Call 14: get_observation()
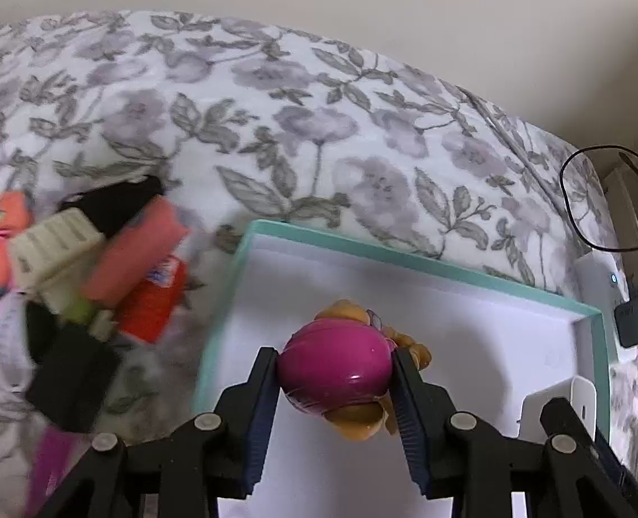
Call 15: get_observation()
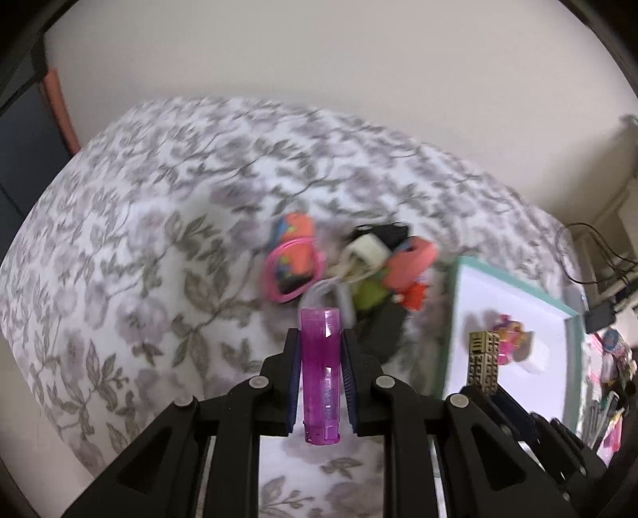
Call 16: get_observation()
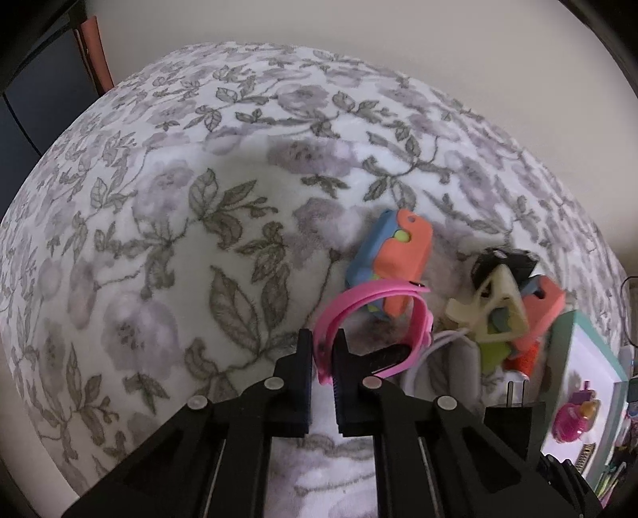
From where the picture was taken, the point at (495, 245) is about 7 inches away.
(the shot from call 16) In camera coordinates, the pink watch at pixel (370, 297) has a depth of 4 inches.
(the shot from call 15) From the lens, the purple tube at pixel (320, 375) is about 5 inches away.
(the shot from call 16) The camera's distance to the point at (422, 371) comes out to 5 inches.
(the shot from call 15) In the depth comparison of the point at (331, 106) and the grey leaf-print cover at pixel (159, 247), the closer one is the grey leaf-print cover at pixel (159, 247).
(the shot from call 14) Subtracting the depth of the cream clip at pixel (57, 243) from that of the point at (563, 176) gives 8 inches.
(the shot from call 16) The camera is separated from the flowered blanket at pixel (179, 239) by 6 inches.
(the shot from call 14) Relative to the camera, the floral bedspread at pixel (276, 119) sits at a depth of 11 inches.
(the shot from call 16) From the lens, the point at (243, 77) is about 10 inches away.
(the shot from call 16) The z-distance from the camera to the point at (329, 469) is 4 inches.
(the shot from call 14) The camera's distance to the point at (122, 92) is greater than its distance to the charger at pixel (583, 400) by 5 inches.
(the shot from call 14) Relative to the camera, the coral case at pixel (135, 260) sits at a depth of 6 inches.
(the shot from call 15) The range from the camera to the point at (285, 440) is 7 inches.
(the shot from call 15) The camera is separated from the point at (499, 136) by 13 inches.
